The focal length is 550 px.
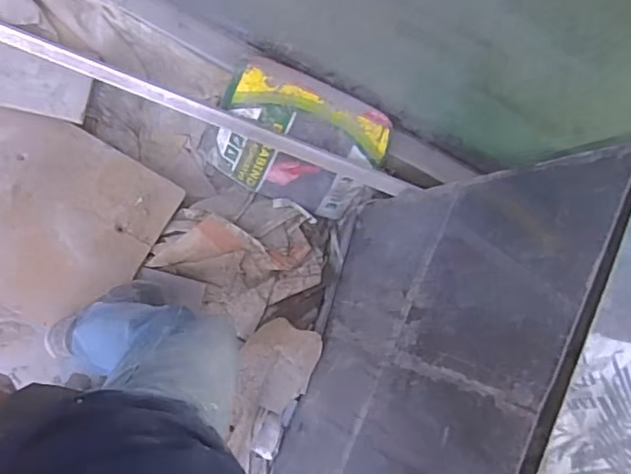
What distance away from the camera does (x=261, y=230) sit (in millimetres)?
1416

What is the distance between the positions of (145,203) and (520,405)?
91.8 centimetres

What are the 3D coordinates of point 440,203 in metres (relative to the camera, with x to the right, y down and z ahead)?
(0.253, -0.070, 1.181)

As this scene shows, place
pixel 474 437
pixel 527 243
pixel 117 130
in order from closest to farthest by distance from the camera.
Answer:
pixel 474 437
pixel 527 243
pixel 117 130

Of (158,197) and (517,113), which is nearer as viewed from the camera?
(158,197)

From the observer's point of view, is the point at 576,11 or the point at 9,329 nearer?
the point at 9,329

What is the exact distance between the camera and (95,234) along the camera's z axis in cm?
123.1

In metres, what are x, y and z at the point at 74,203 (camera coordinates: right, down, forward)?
(-0.560, -0.079, 1.232)

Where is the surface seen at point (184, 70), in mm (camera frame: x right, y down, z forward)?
(-339, -430, 1395)

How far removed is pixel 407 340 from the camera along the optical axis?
106.9cm

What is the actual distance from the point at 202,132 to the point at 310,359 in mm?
636

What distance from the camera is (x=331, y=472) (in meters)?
1.085

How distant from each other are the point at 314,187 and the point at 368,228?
0.613 ft

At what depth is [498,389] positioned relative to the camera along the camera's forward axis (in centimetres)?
79.1

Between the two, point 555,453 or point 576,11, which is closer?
point 555,453

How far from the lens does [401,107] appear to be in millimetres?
1368

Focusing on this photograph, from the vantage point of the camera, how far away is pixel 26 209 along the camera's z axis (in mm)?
1218

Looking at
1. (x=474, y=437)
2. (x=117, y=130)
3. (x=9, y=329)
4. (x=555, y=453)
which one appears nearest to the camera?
(x=555, y=453)

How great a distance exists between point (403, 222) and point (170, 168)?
620 mm

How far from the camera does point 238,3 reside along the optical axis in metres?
1.248

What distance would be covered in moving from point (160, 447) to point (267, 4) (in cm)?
106.9

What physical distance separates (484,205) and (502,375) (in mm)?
357

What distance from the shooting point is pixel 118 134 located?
140.5cm
